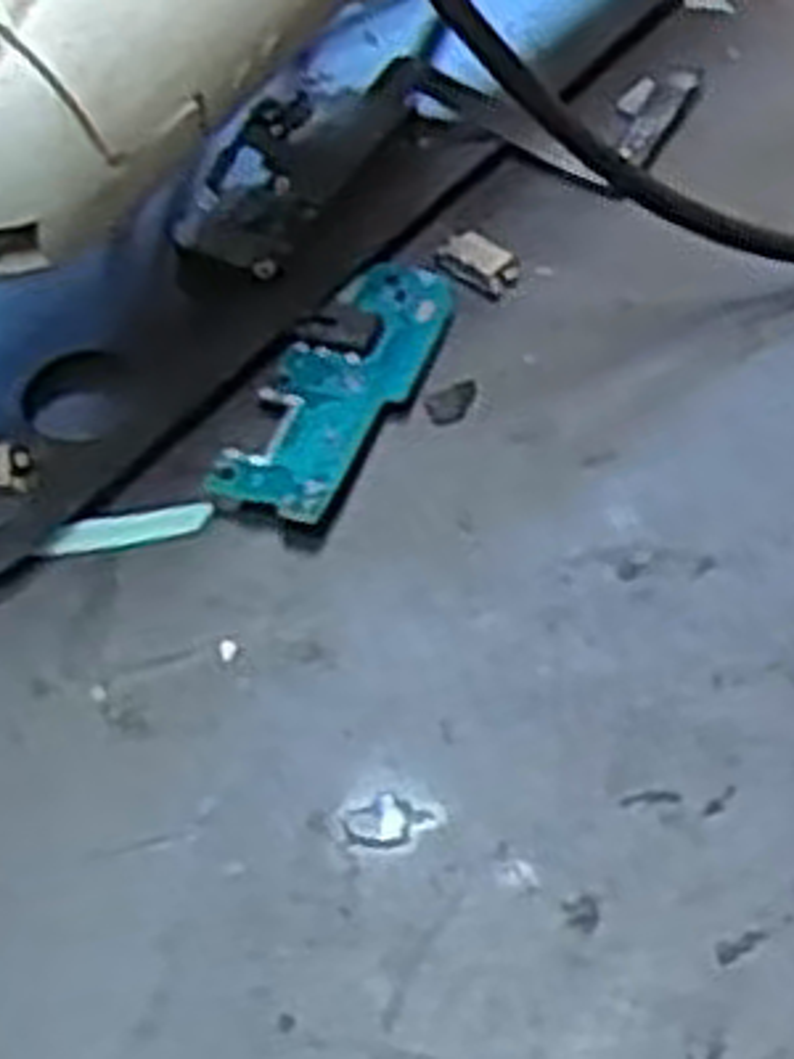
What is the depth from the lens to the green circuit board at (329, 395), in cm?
24.3
